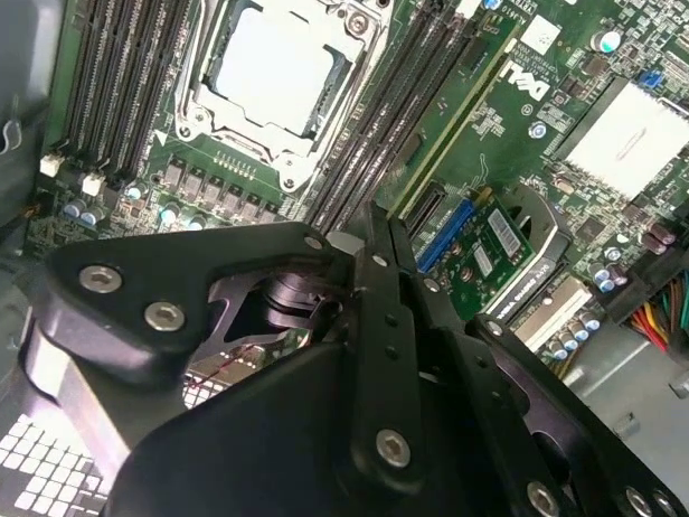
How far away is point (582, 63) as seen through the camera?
19.5 cm

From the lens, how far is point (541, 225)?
172 mm

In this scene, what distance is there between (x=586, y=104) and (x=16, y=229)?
292 millimetres

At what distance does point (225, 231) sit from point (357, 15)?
0.425ft

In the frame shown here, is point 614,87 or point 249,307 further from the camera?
point 614,87

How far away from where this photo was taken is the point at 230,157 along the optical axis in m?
0.222

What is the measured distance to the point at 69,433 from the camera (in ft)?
0.255

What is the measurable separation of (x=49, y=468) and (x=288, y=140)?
0.175m

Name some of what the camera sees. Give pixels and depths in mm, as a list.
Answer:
- processor socket [277,68]: 193 mm
- small green card [493,251]: 190 mm

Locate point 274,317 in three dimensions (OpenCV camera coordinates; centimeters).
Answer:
(-1.7, 1.5, 11.1)

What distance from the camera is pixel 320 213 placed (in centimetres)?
23.6

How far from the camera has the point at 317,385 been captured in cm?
7.9

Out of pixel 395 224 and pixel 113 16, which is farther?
pixel 113 16

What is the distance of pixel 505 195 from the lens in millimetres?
207

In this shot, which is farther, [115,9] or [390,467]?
[115,9]

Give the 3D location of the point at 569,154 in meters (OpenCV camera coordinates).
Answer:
(0.106, -0.049, 0.207)

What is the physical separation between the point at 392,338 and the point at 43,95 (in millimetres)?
213

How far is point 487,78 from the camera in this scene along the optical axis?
19.7 cm
